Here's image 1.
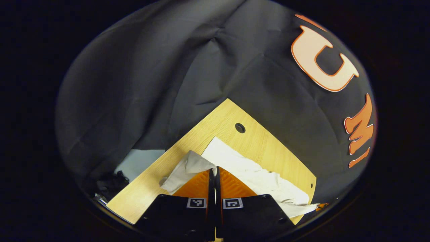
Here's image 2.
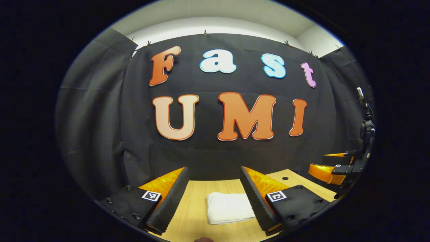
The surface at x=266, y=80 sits 21in from the camera.
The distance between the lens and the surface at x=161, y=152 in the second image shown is 23in.
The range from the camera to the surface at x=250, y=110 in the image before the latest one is 22in.
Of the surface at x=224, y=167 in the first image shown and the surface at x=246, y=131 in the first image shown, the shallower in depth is the surface at x=224, y=167 in the first image shown.
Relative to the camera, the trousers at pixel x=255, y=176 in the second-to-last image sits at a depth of 13in.
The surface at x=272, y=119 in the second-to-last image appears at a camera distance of 20in.
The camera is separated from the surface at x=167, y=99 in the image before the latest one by 19in.
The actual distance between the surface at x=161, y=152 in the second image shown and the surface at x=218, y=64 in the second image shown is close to 27in.
